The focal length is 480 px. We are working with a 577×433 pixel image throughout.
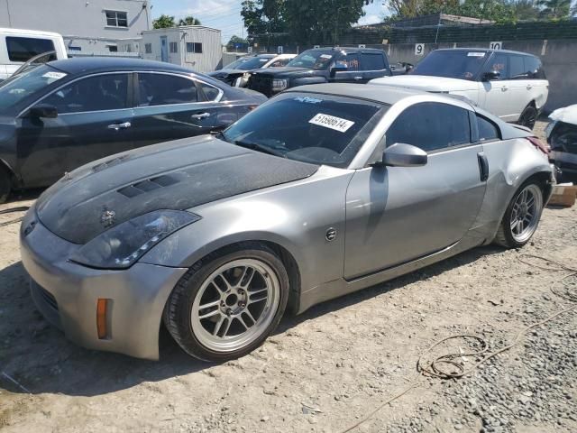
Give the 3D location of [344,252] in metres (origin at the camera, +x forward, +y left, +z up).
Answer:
(3.10, -0.36, -0.23)

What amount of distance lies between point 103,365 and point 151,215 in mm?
892

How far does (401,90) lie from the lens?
3.83 meters

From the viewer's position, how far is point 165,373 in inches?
105

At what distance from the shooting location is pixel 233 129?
158 inches

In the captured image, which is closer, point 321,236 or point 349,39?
point 321,236

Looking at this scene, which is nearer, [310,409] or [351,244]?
[310,409]

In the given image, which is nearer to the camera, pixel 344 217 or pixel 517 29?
pixel 344 217

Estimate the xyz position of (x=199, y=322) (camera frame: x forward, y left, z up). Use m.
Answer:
(2.65, 0.49, -0.58)

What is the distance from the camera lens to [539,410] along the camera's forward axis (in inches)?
101

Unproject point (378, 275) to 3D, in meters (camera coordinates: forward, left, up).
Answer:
(3.39, -0.63, -0.41)

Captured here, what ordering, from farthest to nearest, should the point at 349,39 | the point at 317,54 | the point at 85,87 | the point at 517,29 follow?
the point at 349,39 → the point at 517,29 → the point at 317,54 → the point at 85,87

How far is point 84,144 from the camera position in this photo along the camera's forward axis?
5238 millimetres

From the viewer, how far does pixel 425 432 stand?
2.38 m

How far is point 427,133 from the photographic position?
371 cm

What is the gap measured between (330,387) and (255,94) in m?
4.94

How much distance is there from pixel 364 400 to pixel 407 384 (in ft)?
0.98

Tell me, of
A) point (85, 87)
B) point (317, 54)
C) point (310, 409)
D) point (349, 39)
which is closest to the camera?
point (310, 409)

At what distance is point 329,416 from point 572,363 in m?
1.61

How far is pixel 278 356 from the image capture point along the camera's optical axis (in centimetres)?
289

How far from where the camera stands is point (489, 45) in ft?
56.1

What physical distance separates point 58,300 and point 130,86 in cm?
365

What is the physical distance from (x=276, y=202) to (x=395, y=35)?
2329cm
